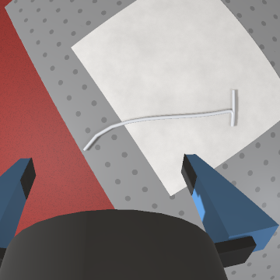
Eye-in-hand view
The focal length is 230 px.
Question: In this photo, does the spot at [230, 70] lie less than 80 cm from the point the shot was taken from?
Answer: yes

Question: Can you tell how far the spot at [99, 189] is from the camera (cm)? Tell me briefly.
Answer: 129.8 cm.

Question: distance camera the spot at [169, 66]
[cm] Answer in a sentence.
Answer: It's about 41.7 cm away.

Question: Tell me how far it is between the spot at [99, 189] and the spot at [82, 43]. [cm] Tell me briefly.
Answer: Best guess: 99.8 cm.

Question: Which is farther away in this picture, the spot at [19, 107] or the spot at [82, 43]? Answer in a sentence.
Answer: The spot at [19, 107] is further.

